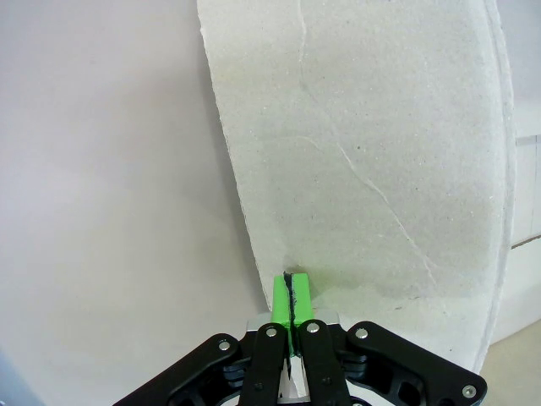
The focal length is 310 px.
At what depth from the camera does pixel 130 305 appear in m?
0.217

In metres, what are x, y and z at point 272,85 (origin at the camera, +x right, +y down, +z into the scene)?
(0.002, -0.053, 0.126)

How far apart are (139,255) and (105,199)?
0.047m

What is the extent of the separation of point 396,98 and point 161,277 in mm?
187

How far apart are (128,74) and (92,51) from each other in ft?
0.109

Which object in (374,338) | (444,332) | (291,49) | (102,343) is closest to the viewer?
(374,338)

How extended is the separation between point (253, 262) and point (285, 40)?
0.461ft

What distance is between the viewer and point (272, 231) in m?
0.149

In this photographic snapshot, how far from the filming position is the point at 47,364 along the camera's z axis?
251mm

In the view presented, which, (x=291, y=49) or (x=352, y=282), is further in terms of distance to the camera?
(x=352, y=282)

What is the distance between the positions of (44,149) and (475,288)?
28.7 cm

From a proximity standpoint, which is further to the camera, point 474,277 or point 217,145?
point 217,145

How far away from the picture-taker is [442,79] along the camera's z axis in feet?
0.356

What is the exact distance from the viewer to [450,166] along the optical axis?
0.120 meters

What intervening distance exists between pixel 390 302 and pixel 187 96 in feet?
0.533

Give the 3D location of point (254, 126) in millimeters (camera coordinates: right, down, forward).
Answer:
(-6, -36, 134)

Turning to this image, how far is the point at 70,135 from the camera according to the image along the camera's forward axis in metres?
0.173

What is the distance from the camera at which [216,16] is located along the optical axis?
119mm

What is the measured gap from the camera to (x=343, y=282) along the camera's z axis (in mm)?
150

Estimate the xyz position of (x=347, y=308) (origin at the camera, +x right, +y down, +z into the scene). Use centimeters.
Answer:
(4.2, 5.5, 15.5)

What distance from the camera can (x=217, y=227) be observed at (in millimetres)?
195

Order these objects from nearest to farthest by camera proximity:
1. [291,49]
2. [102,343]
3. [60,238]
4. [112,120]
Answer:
[291,49] < [112,120] < [60,238] < [102,343]

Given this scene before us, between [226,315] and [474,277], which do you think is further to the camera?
[226,315]
